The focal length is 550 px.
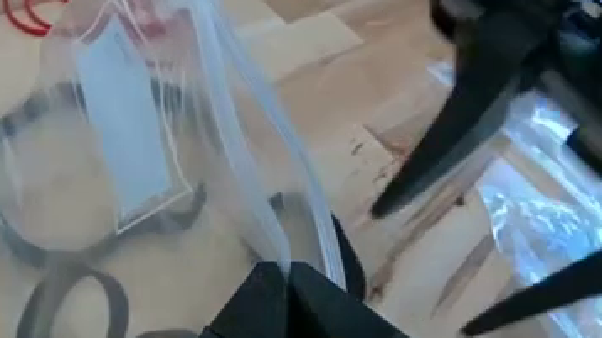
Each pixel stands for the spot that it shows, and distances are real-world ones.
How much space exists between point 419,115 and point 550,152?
117 millimetres

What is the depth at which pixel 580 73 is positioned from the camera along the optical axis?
205 millimetres

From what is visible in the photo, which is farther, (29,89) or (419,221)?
(419,221)

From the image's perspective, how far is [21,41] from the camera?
10.88 inches

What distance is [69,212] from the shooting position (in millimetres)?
229

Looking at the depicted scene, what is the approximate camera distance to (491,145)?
0.417m

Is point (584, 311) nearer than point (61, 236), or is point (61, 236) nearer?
point (61, 236)

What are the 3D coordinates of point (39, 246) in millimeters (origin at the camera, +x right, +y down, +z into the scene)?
(-110, 32, 214)

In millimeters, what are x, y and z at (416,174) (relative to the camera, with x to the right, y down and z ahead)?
(43, 2, 221)

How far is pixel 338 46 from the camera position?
40.9cm

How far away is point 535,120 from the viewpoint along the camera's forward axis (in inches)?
18.32

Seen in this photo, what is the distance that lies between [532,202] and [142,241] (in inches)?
10.84

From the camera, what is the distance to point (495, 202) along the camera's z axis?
37.7 centimetres

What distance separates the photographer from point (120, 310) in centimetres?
21.3

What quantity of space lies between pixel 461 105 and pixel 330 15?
0.779 ft

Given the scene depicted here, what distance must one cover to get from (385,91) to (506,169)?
0.100m

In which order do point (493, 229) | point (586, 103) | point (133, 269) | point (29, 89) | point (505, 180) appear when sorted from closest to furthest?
point (586, 103) < point (133, 269) < point (29, 89) < point (493, 229) < point (505, 180)
